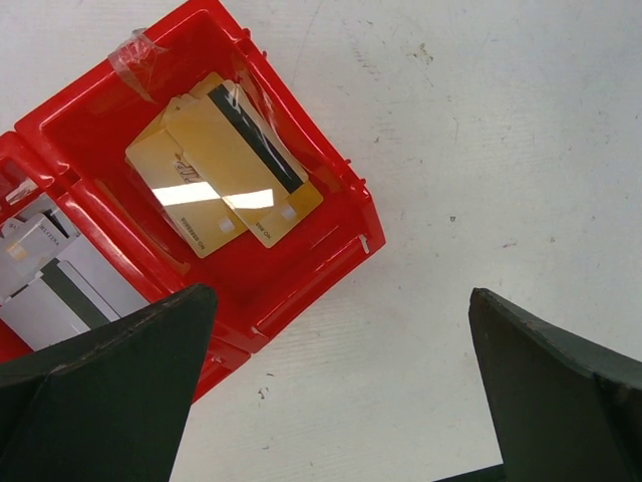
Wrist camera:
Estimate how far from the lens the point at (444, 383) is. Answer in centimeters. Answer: 35.4 centimeters
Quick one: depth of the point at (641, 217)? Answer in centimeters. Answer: 36.4 centimeters
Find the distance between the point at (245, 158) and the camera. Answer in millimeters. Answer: 301 millimeters
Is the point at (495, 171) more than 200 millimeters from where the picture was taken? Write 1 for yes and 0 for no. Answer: 1
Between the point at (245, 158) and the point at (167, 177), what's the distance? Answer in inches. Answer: 2.1 inches
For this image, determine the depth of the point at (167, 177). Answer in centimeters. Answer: 29.6 centimeters
